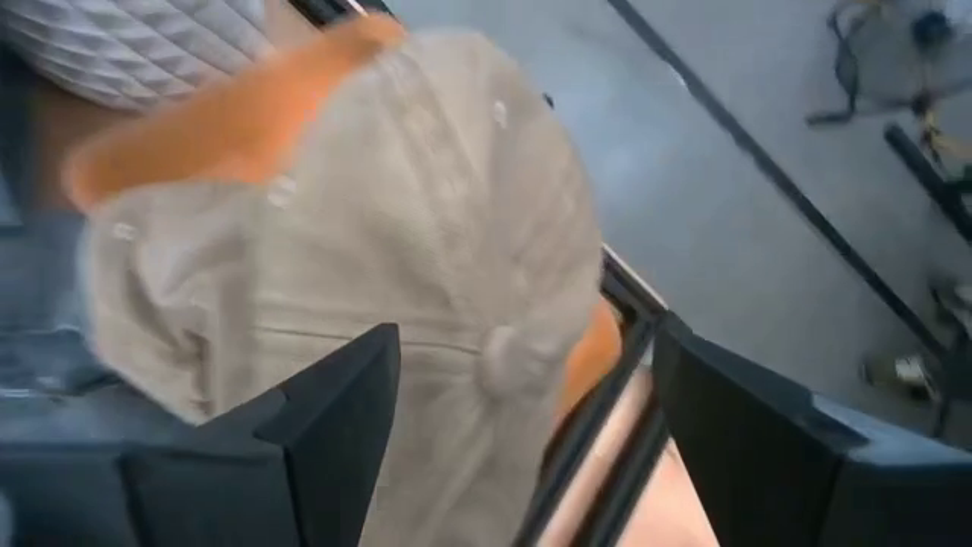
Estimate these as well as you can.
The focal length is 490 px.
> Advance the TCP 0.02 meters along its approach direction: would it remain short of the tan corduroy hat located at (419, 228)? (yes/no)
yes
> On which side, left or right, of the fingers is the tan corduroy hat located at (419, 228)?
left
